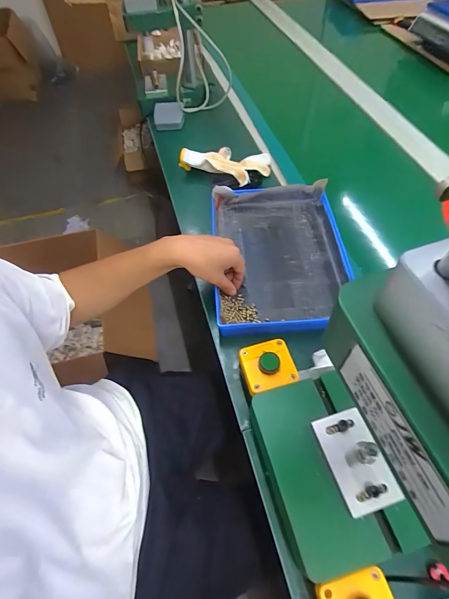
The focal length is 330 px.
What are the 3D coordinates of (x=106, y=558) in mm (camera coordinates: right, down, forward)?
(-137, 300, 376)

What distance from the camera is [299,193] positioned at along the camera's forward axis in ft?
2.23

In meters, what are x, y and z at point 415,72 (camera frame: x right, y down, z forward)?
(0.703, -0.835, 1.198)

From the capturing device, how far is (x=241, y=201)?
0.69m

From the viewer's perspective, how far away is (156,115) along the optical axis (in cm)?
91.4

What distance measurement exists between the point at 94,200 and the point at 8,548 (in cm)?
202.8

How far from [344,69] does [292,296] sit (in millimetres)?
949

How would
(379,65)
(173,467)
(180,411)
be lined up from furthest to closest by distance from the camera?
(379,65) → (180,411) → (173,467)

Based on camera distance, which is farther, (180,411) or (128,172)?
(128,172)

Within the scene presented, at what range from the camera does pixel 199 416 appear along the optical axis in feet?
2.04

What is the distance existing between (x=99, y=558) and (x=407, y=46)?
1.70 metres

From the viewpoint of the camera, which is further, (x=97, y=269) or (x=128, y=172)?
(x=128, y=172)

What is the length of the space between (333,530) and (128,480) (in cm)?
28.0

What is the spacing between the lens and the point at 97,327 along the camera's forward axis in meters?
1.34

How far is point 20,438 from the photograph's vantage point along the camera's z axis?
0.29 m

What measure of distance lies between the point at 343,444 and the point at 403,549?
104 mm

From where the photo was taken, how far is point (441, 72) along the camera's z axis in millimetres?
1117

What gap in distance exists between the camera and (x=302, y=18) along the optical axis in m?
1.50

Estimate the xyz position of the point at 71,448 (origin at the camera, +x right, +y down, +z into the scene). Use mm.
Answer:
(-181, 176, 385)

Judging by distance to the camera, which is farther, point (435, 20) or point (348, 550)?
point (435, 20)

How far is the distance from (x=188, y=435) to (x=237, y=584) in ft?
0.76

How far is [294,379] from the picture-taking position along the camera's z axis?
0.43m

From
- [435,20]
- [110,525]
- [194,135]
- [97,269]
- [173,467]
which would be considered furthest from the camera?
[435,20]
